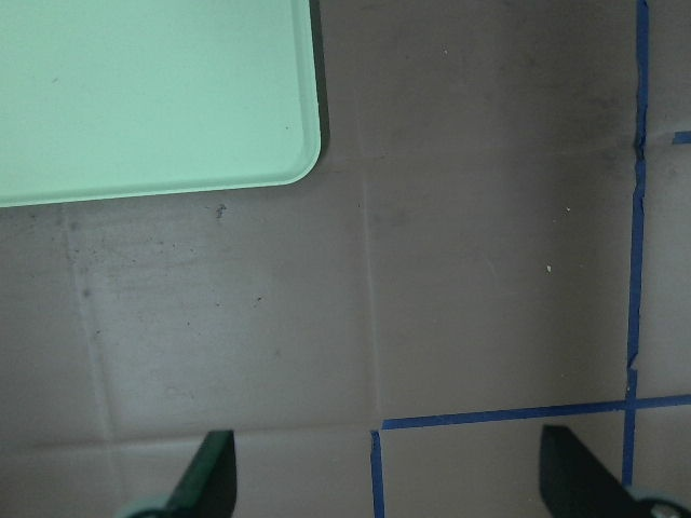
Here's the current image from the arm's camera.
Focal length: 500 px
distance camera to point (145,35): 0.394 m.
point (652,38) depth from viewpoint: 0.402 m.
viewer distance to point (274,271): 0.436 m.
point (246,230) to point (12,241) dist: 0.201 m.
depth at point (12,241): 0.428 m.
